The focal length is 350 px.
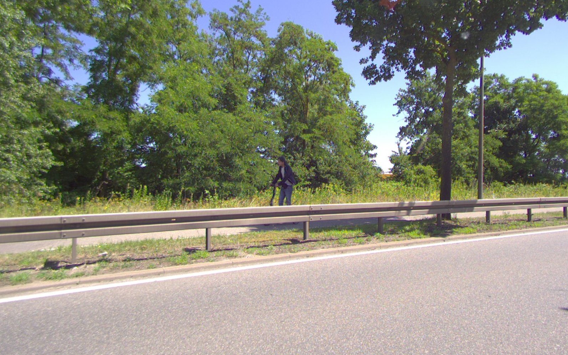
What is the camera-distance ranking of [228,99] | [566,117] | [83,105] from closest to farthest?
[83,105]
[228,99]
[566,117]

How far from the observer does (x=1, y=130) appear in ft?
38.6

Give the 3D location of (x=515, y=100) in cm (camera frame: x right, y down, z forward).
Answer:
(2250, -716, 3344)

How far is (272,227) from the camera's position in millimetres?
8854

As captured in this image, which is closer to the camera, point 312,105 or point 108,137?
point 108,137

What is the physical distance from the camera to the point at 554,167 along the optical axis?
30.2 metres

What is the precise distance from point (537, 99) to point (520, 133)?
6152 mm

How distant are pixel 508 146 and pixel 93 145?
1303 inches

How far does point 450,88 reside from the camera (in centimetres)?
1174

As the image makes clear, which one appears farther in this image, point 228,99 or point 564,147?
point 564,147

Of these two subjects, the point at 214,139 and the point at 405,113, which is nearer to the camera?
the point at 214,139

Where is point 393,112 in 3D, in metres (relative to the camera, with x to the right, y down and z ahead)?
(9.88, -5.63, 31.48)

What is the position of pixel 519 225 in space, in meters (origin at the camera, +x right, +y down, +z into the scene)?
(6.32, 1.23, 9.30)

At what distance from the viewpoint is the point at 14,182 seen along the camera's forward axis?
12147mm

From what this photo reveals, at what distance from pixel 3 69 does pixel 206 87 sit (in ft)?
24.6

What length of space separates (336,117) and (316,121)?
126 cm

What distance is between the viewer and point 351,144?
2894 centimetres

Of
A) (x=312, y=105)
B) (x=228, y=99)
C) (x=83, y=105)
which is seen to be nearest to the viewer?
(x=83, y=105)

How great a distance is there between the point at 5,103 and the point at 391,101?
27391 mm

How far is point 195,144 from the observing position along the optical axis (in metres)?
15.7

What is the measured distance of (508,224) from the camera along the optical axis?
9064 millimetres

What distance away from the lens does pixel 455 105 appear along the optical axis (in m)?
28.4

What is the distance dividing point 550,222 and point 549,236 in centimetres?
229
